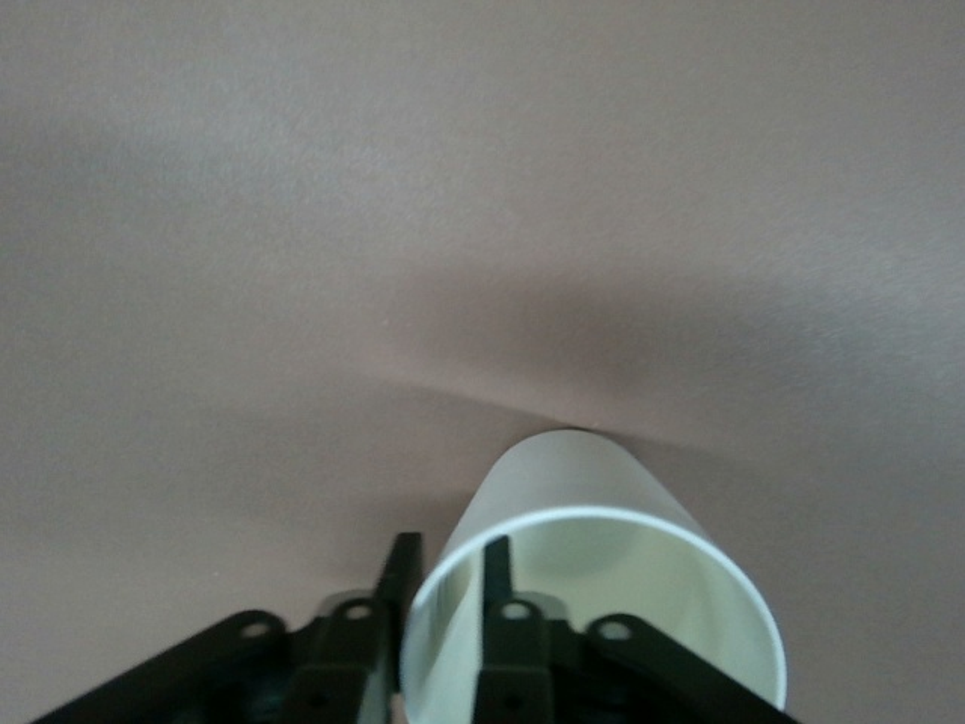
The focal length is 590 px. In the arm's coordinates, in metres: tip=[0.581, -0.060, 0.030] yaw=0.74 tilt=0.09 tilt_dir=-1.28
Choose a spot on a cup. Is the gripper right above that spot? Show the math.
Cup: at (587, 513)
Where the gripper would land: (450, 589)
Gap right in the image ≈ 0.033 m
Gap up in the image ≈ 0.043 m
Image right, in the arm's axes = (cos(yaw), sin(yaw)) = (cos(0.74), sin(0.74)) = (0.738, 0.674)
Image up, in the arm's axes = (-sin(yaw), cos(yaw)) = (-0.674, 0.738)
Move = gap right × image right + gap up × image up = 0.033 × (0.738, 0.674) + 0.043 × (-0.674, 0.738) = (-0.005, 0.054) m
Target = tip + move = (0.581, -0.060) + (-0.005, 0.054) = (0.576, -0.006) m
Distance to move = √((-0.005)² + 0.054²) = 0.054 m
Lined up (within 0.02 m)? 0.054 ≥ 0.02, so no
